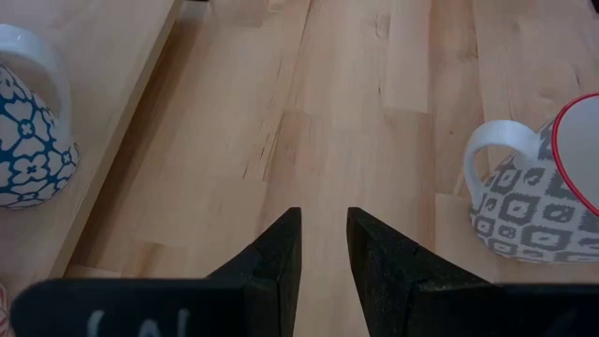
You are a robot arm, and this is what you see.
**Which direction, left or right, should a viewer glance to move from the handle at <508, 134> over to the mug at <38, 148> in this picture?**
left

**If the gripper's shell got scuffed by the handle at <508, 134>, which side, left or right in the camera's view, would the scuff most likely be on?**
right

**Turned upside down, would this picture show the mug at <38, 148> on the gripper's left?**
no

